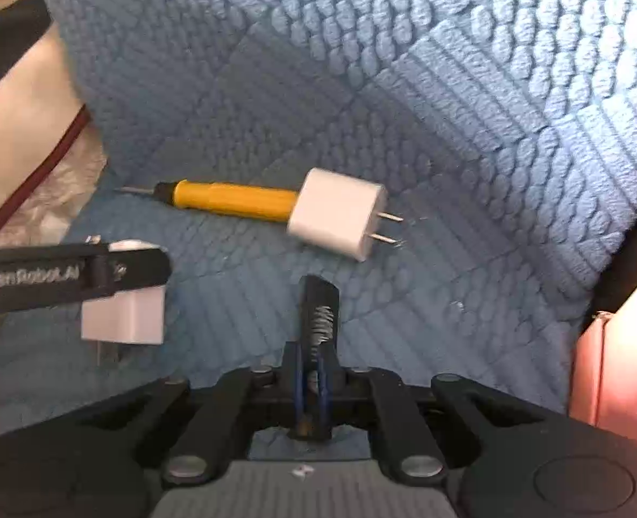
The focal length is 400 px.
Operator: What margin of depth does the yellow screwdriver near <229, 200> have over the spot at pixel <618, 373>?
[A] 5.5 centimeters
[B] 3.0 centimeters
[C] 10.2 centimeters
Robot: C
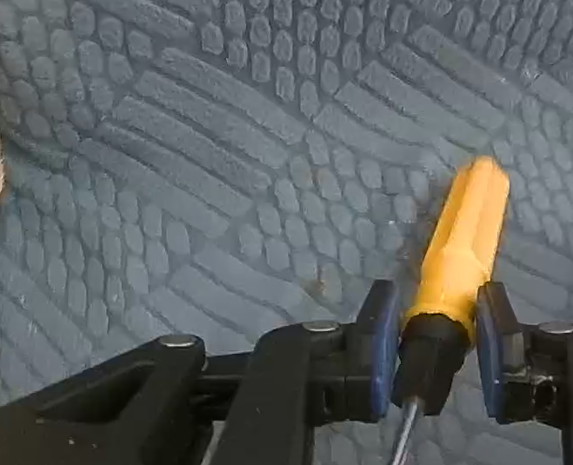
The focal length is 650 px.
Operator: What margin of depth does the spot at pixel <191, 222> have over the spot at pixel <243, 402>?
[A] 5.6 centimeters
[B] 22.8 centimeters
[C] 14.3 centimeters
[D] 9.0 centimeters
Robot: C
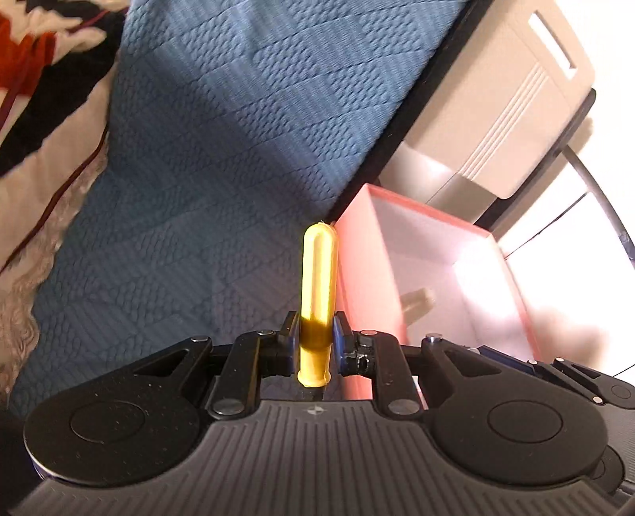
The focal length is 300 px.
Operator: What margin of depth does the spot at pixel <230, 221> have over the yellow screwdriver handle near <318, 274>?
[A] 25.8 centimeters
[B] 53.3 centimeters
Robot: A
